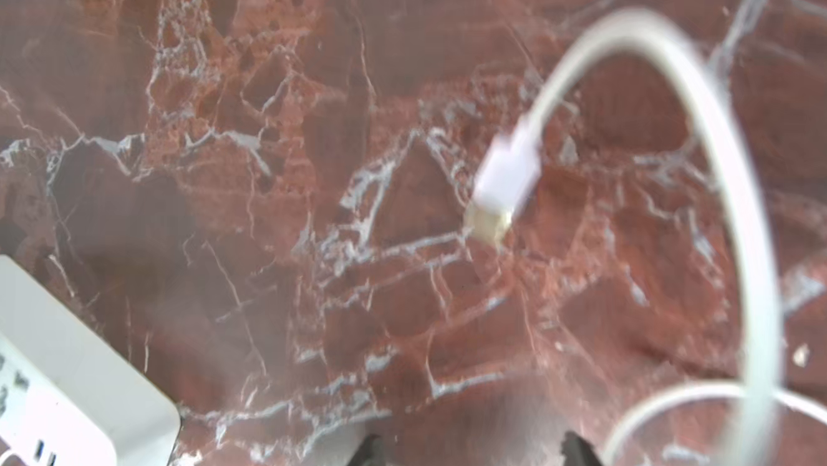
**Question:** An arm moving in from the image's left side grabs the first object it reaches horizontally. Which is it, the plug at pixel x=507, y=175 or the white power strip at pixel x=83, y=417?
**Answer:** the white power strip

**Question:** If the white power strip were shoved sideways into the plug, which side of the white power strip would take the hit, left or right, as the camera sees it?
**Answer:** right

